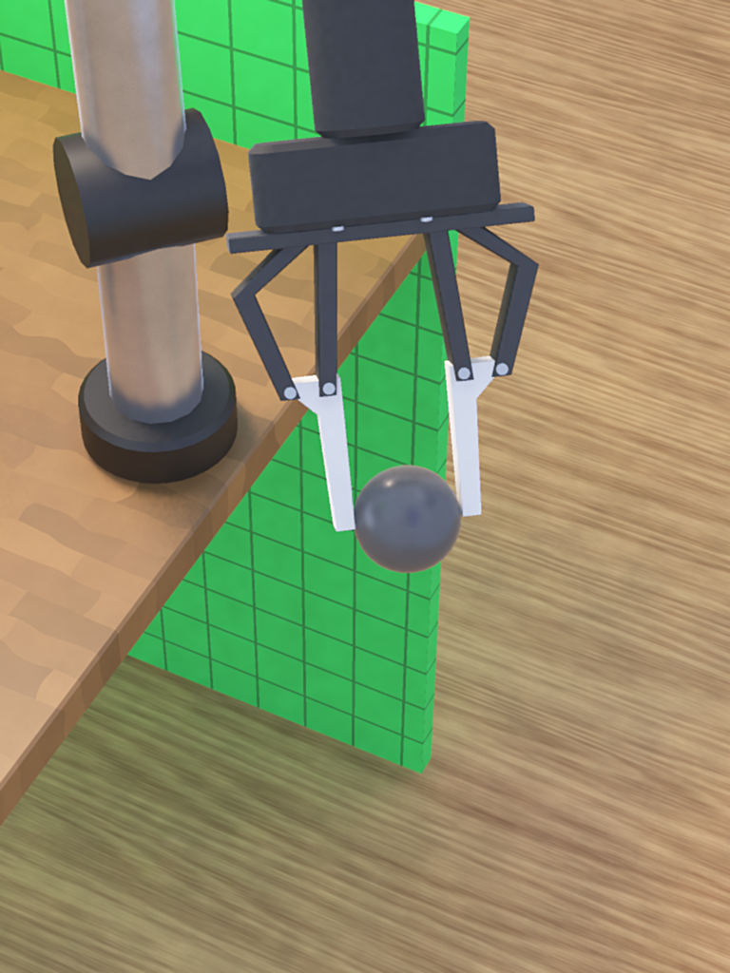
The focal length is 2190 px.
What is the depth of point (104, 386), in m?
1.33
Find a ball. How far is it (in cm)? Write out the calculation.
Location: (407, 519)
Edges: (407, 466), (407, 572)
Size in pixels = 572 - 466 = 106 px
True size: about 4.2 cm
Distance = focal length * true size / size in pixels = 2190 * 4.2 / 106 = 86.8 cm
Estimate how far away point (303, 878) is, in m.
1.89
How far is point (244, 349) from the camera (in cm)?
140.6
